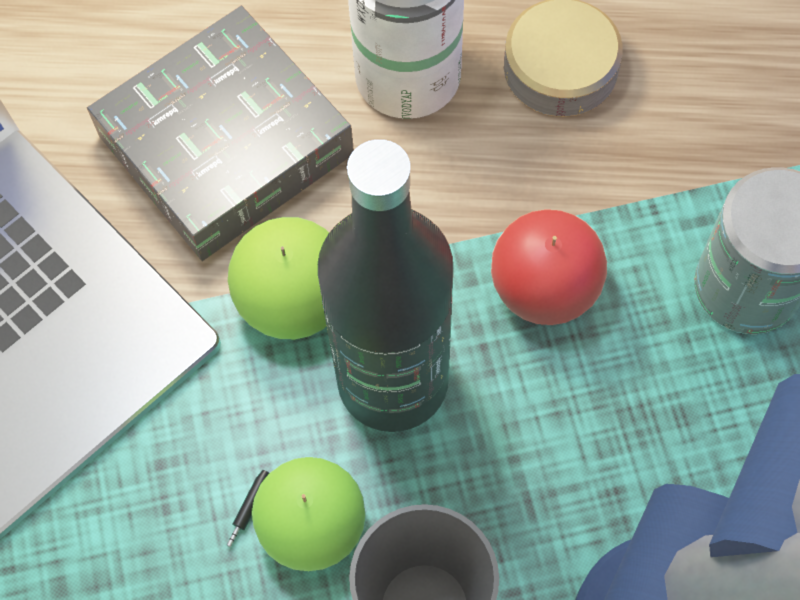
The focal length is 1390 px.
Question: From the plug located at (247, 507), how far is the can located at (754, 254)? [cm]
Answer: ~36.0 cm

Question: From the bottle located at (387, 296), how far is the box located at (222, 131)? [cm]
Answer: ~28.4 cm

Question: From the spot at (751, 136), how far is the spot at (63, 326)? [cm]
Answer: ~50.9 cm

Question: From the spot at (18, 164), how far is the spot at (9, 223)? [cm]
Answer: ~4.7 cm

